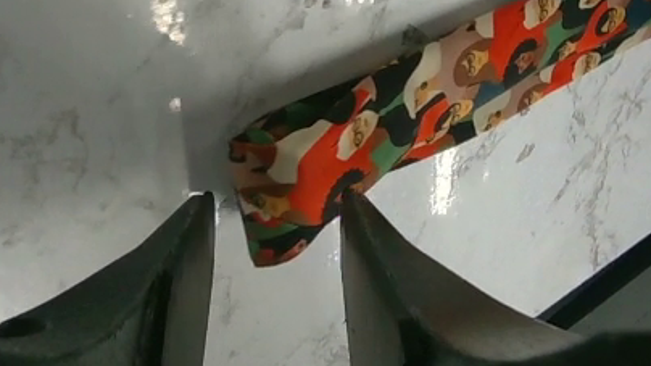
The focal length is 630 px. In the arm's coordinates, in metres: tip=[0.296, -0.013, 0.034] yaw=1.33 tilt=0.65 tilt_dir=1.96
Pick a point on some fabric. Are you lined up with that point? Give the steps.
Fabric: pixel (445, 92)
Where the gripper would land, going straight down: (241, 173)
Error right in the picture ≈ 0.071 m
Error up in the picture ≈ 0.003 m
Picture right, in the arm's axes = (cos(yaw), sin(yaw)) = (cos(1.33), sin(1.33)) = (0.238, 0.971)
Picture up, in the arm's axes = (-sin(yaw), cos(yaw)) = (-0.971, 0.238)
Move = error right · picture right + error up · picture up = 0.071 · (0.238, 0.971) + 0.003 · (-0.971, 0.238) = (0.014, 0.070) m
Goal = tip + move = (0.296, -0.013) + (0.014, 0.070) = (0.310, 0.057) m
Length of the move = √(0.014² + 0.070²) = 0.071 m
Lined up (within 0.02 m)? 0.071 ≥ 0.02, so no
